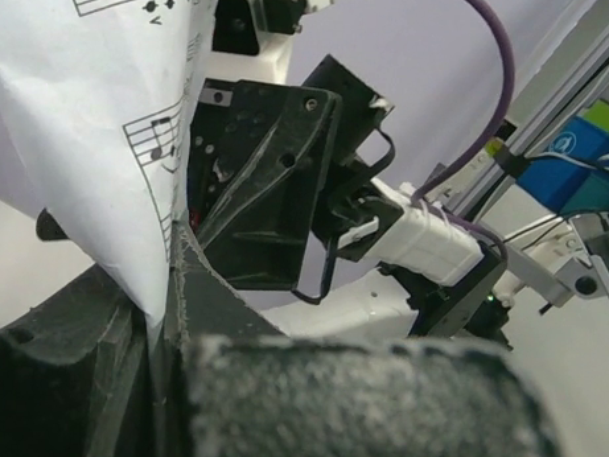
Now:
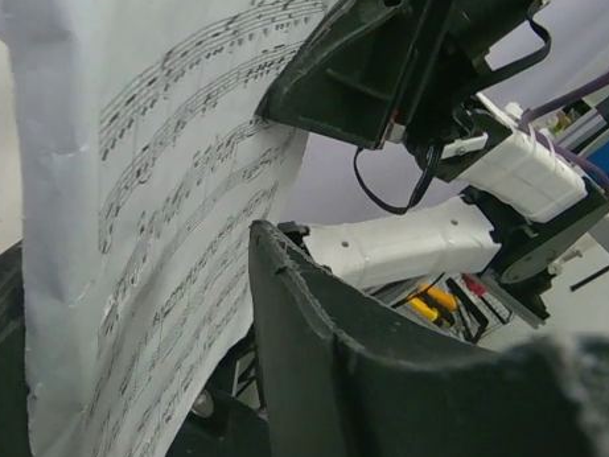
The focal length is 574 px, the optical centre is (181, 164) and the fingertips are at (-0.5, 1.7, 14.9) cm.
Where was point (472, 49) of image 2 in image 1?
[339, 156]
